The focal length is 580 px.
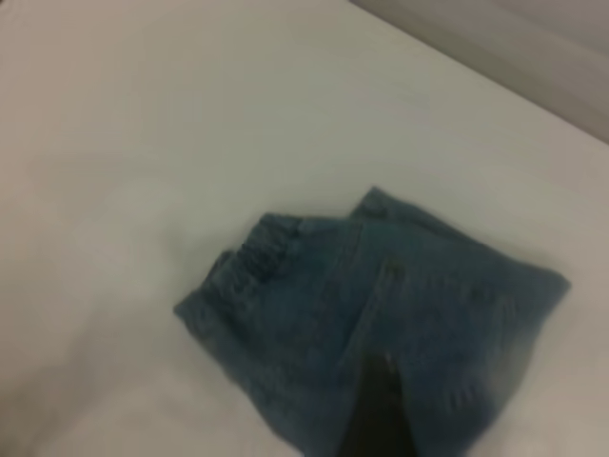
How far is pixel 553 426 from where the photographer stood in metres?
0.503

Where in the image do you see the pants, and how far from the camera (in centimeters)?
(409, 324), 51.2 centimeters

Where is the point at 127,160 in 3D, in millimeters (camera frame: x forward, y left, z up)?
(631, 187, 80)

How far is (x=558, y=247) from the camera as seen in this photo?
1.799ft

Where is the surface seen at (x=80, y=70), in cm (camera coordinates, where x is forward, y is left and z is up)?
(67.3, 25.2, 18.8)

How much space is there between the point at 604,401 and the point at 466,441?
0.128m

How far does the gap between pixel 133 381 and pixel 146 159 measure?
0.233 metres

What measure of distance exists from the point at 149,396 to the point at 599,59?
0.537m

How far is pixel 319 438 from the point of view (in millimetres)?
492

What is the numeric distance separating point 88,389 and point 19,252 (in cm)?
16.7

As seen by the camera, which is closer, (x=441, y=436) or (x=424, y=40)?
(x=441, y=436)

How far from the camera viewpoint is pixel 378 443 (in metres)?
0.087

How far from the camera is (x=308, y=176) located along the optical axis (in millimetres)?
600

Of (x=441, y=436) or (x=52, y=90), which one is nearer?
(x=441, y=436)

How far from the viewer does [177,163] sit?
2.044 ft

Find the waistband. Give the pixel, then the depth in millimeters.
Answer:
(258, 251), 550 millimeters

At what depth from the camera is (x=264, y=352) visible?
0.511m

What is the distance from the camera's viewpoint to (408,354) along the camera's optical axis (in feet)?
1.649
